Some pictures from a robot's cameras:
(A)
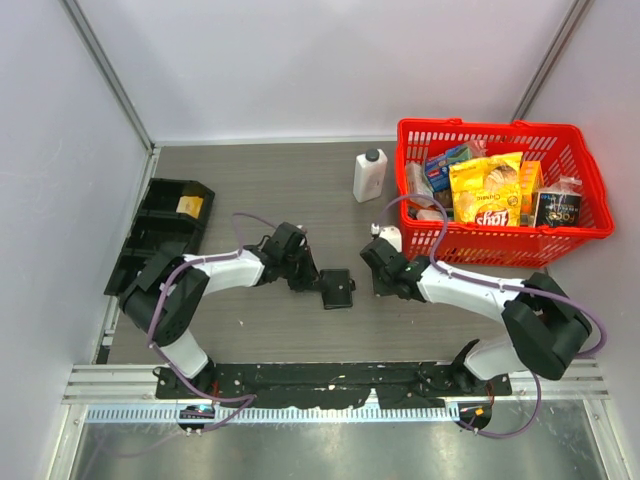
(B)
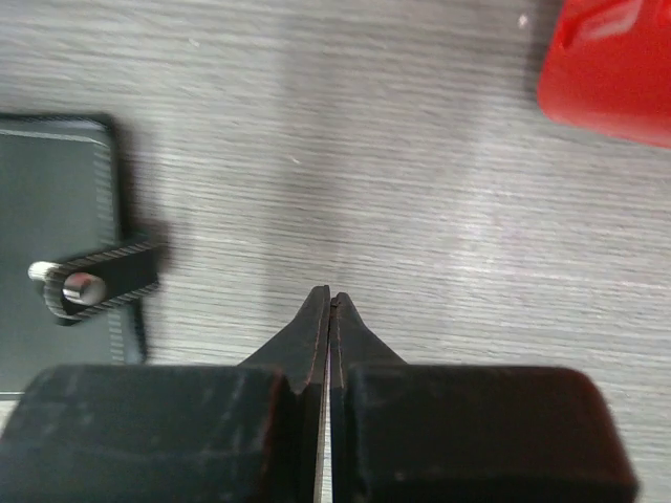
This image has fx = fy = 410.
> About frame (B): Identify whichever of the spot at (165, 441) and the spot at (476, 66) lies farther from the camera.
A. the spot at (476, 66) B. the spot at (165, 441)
A
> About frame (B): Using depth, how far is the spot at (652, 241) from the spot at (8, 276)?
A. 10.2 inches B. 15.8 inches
A
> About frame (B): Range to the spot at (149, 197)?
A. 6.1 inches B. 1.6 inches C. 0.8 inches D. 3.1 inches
A
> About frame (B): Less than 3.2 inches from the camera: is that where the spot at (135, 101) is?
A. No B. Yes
A
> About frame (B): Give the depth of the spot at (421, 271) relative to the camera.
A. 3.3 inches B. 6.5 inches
B
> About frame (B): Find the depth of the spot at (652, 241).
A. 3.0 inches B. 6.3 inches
B
